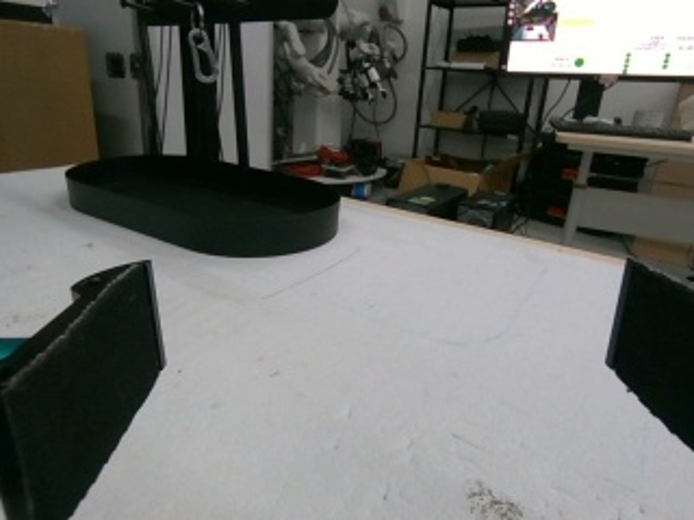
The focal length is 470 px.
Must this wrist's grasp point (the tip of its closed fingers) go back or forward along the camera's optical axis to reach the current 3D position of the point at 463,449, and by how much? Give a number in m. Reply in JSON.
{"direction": "forward", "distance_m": 0.068}

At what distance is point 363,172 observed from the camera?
3.150 metres

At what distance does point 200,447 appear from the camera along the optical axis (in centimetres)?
17.3

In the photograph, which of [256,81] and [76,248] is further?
[256,81]

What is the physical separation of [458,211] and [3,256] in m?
1.573

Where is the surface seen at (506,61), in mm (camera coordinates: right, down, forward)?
(527, -657, 1568)

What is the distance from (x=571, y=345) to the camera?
0.256 meters

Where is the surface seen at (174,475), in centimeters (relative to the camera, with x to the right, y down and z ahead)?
(-6.0, 7.5, 16.1)

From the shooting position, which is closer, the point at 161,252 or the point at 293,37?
the point at 161,252

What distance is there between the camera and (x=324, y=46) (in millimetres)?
2905

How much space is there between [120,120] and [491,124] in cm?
200.6

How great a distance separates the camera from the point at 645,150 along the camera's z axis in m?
1.206

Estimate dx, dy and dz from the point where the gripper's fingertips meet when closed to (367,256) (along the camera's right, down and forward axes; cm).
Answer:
(1.0, -1.1, 25.1)

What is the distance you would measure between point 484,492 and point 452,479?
0.011 metres

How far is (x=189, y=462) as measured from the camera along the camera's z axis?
16.6 centimetres

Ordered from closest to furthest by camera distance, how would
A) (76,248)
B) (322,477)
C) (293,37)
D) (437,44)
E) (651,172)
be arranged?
(322,477)
(76,248)
(651,172)
(293,37)
(437,44)

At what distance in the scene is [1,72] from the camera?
5.272ft

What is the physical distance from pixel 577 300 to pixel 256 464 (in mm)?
237

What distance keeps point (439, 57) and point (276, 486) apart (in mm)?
3433

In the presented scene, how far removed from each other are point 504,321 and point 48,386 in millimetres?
257

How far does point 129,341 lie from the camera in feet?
0.257

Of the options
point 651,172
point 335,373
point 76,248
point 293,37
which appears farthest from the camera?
point 293,37

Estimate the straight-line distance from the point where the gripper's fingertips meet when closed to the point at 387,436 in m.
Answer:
0.095

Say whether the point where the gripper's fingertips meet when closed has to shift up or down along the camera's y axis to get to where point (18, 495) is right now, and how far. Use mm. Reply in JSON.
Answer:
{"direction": "down", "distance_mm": 19}

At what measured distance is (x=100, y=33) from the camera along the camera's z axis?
206.9cm

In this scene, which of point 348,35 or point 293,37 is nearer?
point 293,37

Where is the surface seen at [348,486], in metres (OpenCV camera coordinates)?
(0.000, 0.078, 0.162)
